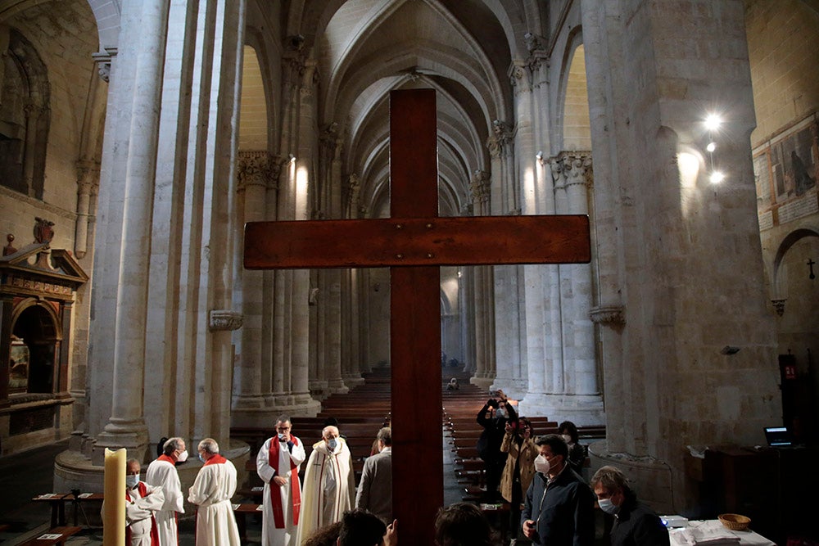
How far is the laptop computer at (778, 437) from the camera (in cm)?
548.4
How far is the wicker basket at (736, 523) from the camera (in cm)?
361.1
